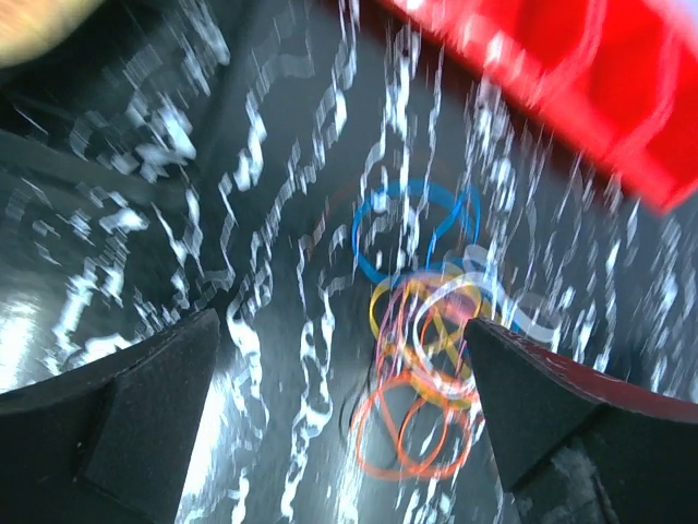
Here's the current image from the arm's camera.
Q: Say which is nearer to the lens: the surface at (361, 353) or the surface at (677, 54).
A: surface at (361, 353)
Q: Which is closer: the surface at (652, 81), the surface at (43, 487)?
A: surface at (43, 487)
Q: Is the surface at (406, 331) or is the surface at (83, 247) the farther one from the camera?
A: surface at (406, 331)
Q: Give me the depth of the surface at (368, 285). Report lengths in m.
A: 0.336
